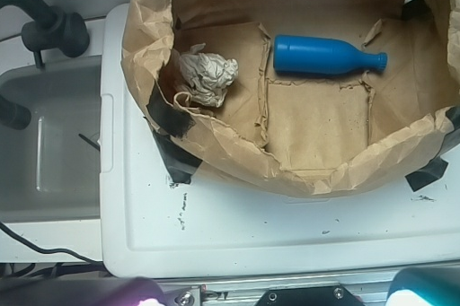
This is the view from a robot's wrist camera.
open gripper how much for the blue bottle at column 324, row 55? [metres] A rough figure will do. 0.04 m
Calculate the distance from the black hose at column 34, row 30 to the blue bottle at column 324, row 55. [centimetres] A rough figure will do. 31 cm
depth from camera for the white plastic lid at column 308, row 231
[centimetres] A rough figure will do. 30 cm
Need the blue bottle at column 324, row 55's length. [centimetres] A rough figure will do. 12 cm
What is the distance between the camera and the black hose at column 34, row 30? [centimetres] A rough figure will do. 29 cm
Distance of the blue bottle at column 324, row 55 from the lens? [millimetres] 291 mm
